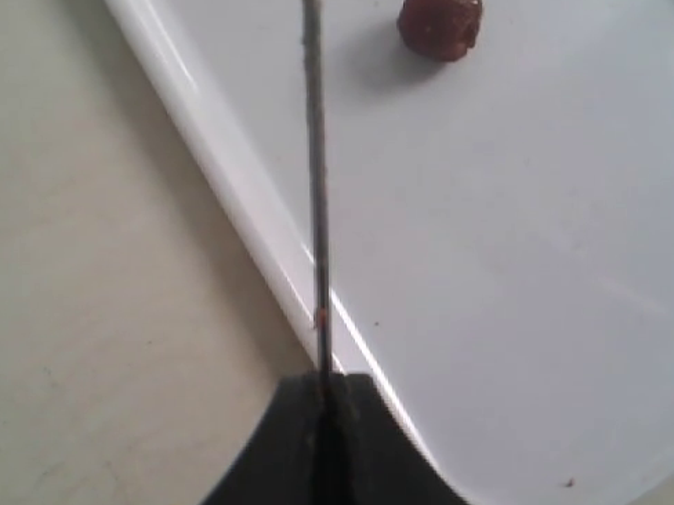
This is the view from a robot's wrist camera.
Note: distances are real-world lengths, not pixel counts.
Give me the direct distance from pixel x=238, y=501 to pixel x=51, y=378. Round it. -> They're about 15 cm apart.
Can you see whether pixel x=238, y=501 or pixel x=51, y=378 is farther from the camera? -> Farther: pixel x=51, y=378
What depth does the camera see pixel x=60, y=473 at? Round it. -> Approximately 20 cm.
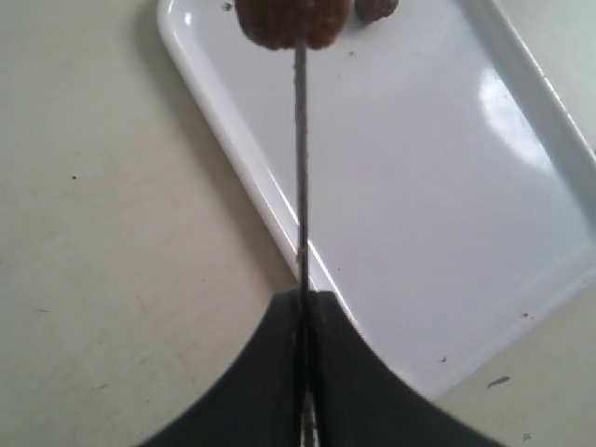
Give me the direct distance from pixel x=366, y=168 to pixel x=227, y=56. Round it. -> They're about 10 cm apart.
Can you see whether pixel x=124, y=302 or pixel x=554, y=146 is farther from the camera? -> Farther: pixel x=554, y=146
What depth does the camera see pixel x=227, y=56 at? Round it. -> Approximately 26 cm.
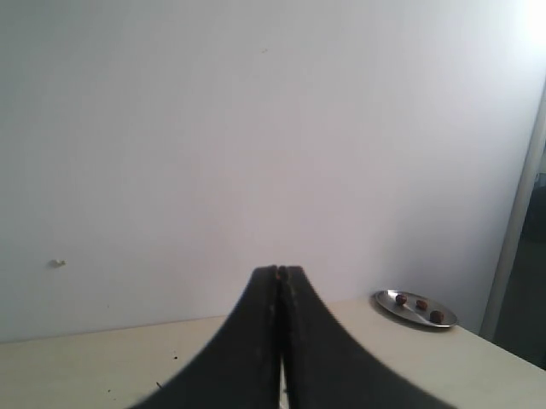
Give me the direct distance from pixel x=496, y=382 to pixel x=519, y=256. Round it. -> They're about 54 cm apart.
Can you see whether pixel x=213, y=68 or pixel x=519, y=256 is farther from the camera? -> Farther: pixel x=519, y=256
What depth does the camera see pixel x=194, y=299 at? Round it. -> Approximately 76 cm.
